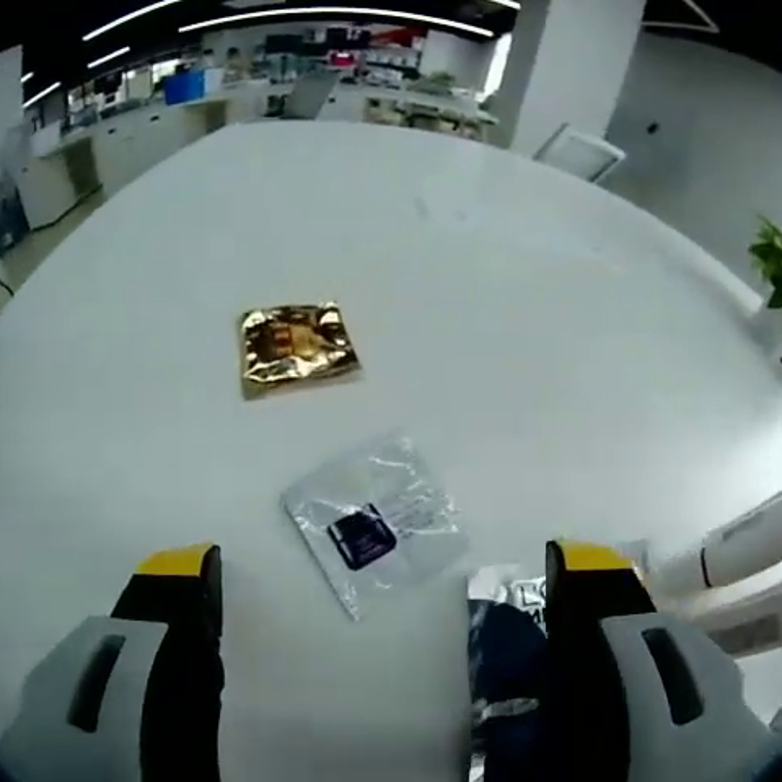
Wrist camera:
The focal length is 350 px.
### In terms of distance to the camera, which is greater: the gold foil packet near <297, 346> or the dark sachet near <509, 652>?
gold foil packet

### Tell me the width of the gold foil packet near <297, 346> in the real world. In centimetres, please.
6.2

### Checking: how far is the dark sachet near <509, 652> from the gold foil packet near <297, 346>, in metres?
0.186

